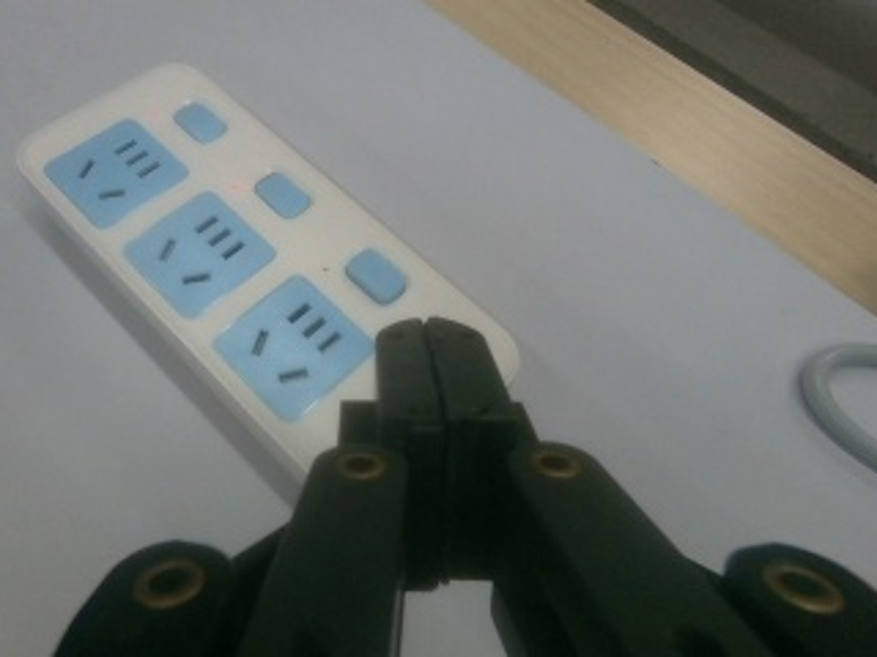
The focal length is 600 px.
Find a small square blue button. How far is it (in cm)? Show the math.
Location: (379, 277)
Edges: (357, 257), (398, 297)
Apparent span = sqrt((398 - 357)^2 + (297 - 257)^2) = 57 px
Actual span: about 1.8 cm
Depth = focal length * actual span / apparent span = 600 * 1.8 / 57 = 18.9 cm
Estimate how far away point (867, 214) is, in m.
0.271
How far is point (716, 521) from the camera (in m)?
0.186
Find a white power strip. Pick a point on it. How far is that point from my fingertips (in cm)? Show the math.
Where the fingertips would meet: pixel (418, 362), depth: about 11.2 cm
White power strip: pixel (258, 266), depth: about 17.8 cm
Forward = object depth - fingertip depth = 17.8 - 11.2 = 6.6 cm
Right of the fingertips: about -4.3 cm
Down from the fingertips: about -2.5 cm
Distance = sqrt(forward^2 + right^2 + down^2) = sqrt(6.6^2 + (-4.3)^2 + (-2.5)^2) = 8.3 cm
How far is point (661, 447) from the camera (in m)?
0.195
